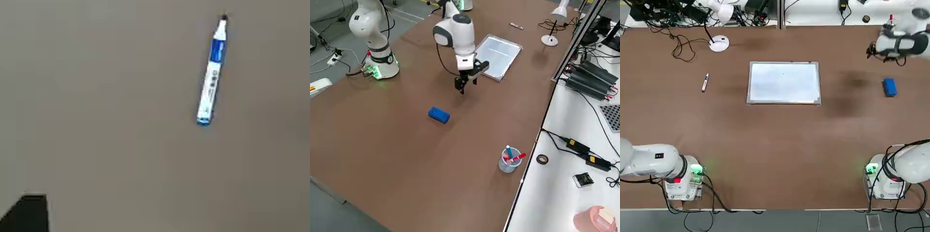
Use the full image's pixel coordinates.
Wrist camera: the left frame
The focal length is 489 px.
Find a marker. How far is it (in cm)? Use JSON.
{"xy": [211, 70], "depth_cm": 58.6}
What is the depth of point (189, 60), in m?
0.597
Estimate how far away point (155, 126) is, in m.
0.606
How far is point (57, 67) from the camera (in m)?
0.603
